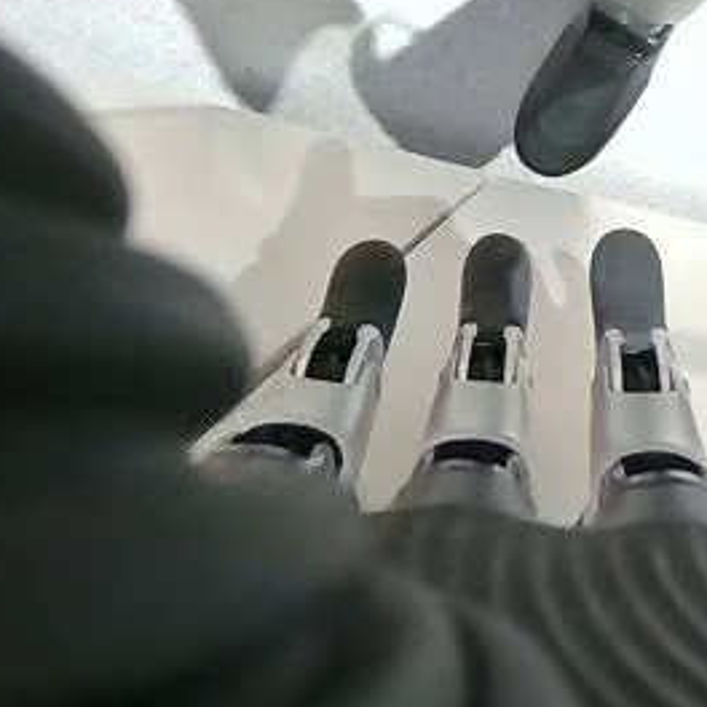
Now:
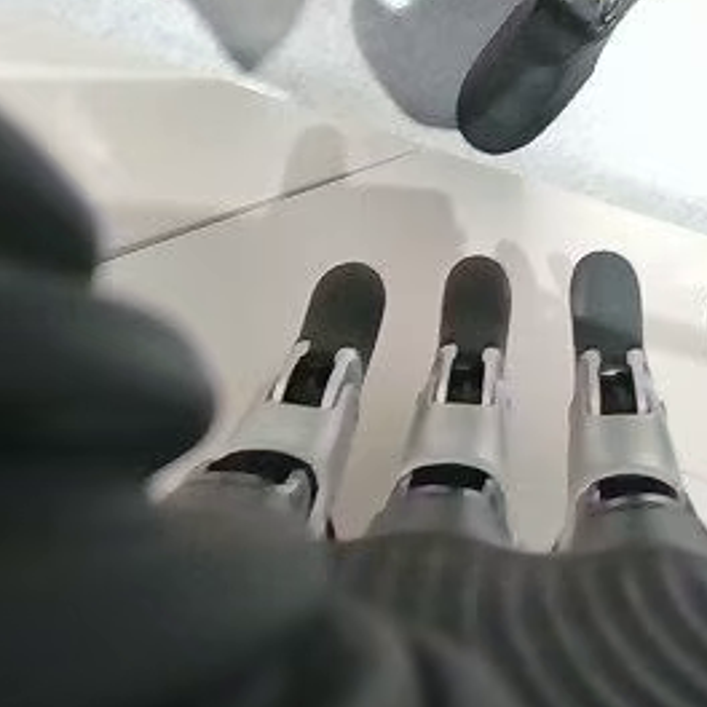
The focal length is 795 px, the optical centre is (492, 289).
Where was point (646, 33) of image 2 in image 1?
[696, 43]
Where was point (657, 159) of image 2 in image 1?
out of view
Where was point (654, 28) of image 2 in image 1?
[703, 37]
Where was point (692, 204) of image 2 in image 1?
out of view
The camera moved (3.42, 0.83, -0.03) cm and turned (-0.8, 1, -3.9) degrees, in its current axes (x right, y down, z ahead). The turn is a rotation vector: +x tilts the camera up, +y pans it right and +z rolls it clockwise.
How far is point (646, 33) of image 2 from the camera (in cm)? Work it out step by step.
In image 1: (696, 43)
Lens distortion: small
Corrected for the turn = (696, 43) rotated by (0.8, -1, 3.9) degrees = (699, 46)
Shift in x = 699 - 646 = 53 px
Pixels from centre = 699 - 492 = 207 px
Depth = (focal length × move right - pixels from centre × move ahead) / shift = (795 × 3.42 - 207 × (-0.03)) / 53 = (2718.9 - (-6.21)) / 53 = 2725.11 / 53 = 51.4 cm
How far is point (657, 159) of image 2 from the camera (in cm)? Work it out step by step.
In image 1: out of view, so can't triangulate
Depth by eye ≈ 53.7 cm
